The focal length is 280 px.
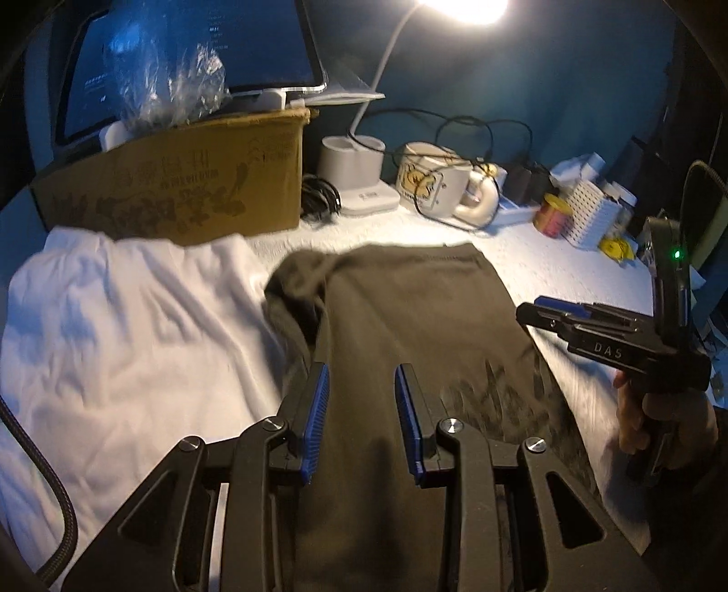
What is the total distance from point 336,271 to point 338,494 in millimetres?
140

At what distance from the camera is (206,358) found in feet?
0.500

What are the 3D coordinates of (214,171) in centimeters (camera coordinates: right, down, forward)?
(-11.8, -10.3, 18.4)

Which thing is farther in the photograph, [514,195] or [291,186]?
[514,195]

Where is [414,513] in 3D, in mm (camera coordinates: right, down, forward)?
(25, 103, 105)

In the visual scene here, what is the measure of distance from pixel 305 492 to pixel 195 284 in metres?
0.147

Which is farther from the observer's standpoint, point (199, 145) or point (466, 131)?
point (466, 131)

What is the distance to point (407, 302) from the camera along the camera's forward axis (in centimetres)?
20.5

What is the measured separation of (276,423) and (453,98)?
1.329 ft

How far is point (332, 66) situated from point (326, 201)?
14.9 centimetres

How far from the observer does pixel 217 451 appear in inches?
2.59

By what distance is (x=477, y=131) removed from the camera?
12.66 inches

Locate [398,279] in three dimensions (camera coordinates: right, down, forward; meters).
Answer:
(0.028, -0.016, 0.217)

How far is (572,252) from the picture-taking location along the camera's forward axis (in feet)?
1.237

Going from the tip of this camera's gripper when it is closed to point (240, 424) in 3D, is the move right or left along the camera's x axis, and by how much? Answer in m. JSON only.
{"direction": "left", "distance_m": 0.066}

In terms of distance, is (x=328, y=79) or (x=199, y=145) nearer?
(x=199, y=145)

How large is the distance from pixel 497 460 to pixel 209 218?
0.257 metres

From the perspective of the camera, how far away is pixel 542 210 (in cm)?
38.2

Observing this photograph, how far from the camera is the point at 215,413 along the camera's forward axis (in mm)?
131

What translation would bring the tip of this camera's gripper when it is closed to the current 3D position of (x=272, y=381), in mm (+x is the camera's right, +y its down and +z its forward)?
(-52, 12, 23)

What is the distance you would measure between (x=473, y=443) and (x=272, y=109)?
238 millimetres

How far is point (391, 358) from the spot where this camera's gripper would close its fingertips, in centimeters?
3.9

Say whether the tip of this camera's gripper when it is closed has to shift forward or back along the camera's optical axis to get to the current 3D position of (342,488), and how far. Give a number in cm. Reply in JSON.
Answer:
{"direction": "back", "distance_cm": 2.2}

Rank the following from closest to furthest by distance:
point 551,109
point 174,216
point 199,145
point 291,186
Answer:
point 199,145
point 174,216
point 291,186
point 551,109

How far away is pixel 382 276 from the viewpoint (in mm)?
213

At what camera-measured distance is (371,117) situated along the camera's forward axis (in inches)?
12.49

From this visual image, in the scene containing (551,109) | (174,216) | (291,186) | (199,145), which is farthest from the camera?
(551,109)
